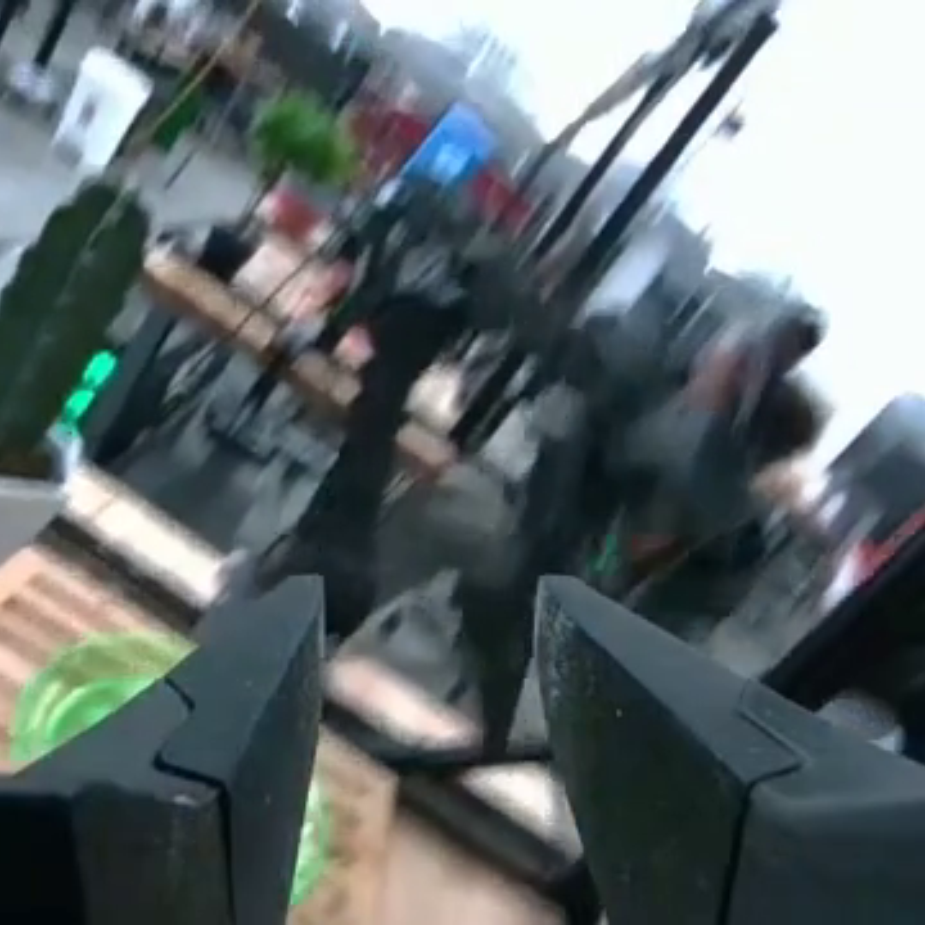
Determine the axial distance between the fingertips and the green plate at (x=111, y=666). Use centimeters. Approximately 27.4 centimeters.
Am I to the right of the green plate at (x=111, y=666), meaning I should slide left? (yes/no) Yes
